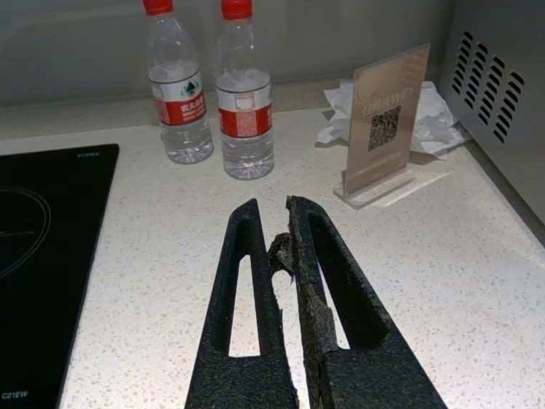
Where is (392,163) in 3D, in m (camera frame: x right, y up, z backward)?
(0.140, 0.048, -0.571)

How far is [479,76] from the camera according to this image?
22.74 inches

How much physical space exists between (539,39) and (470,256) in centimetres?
21.7

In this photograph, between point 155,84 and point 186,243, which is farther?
point 155,84

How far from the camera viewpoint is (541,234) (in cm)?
50.8

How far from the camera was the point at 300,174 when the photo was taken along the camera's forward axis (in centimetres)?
60.4

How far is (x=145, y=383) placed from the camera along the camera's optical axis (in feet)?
1.253

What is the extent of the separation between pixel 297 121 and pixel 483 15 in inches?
10.49

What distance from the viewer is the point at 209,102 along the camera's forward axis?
27.57 inches

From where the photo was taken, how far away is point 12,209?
1.835 feet

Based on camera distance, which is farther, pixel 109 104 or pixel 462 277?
pixel 109 104

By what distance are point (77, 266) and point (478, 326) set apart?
394 millimetres

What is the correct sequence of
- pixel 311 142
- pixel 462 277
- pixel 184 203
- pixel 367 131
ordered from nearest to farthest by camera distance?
pixel 462 277, pixel 367 131, pixel 184 203, pixel 311 142

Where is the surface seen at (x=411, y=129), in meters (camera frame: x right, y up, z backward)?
(0.160, 0.086, -0.562)

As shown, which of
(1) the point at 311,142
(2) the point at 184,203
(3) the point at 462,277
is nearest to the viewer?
(3) the point at 462,277

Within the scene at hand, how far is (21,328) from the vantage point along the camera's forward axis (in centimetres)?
42.4

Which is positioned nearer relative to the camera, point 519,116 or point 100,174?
point 519,116

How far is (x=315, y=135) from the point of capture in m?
0.675

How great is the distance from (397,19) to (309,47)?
0.414 ft

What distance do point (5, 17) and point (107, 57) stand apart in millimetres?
136

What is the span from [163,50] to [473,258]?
1.339 ft

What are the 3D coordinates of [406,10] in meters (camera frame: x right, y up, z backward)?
(0.183, 0.266, -0.673)

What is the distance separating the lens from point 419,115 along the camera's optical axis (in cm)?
64.3
